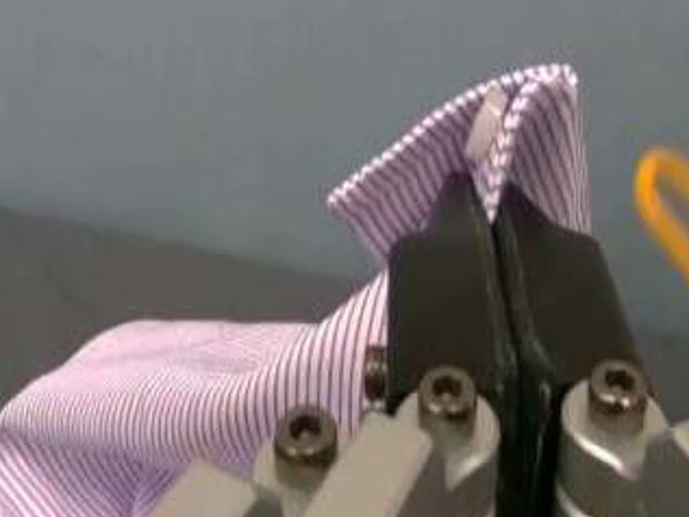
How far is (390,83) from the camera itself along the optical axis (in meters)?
0.538

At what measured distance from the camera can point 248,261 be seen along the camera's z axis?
53.5cm

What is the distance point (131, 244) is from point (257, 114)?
0.117 metres

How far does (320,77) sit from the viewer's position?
0.534 meters

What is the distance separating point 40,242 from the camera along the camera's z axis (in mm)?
482

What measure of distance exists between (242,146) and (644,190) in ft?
1.088

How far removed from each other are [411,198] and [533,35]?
16.23 inches

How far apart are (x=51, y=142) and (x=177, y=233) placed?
0.345ft

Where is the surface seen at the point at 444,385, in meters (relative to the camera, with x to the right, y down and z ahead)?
(0.013, 0.013, 0.093)

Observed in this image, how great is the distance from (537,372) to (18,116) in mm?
527

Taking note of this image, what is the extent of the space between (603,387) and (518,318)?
0.059 ft

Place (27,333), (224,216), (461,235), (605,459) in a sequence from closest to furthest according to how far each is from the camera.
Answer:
(605,459) < (461,235) < (27,333) < (224,216)

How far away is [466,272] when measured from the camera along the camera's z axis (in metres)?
0.113

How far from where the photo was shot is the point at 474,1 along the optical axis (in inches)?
19.96

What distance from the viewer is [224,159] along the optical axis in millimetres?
561

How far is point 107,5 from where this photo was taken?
1.655ft

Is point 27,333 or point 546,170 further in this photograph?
point 27,333

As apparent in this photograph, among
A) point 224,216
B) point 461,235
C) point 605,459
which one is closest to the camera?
point 605,459

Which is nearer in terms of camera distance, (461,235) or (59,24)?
(461,235)

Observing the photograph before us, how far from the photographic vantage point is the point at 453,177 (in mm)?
139

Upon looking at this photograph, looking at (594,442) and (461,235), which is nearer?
(594,442)

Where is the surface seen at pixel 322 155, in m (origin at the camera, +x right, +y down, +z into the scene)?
(-0.016, -0.062, 0.562)

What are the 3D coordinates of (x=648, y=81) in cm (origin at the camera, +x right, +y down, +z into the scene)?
(24.0, -10.5, 53.0)
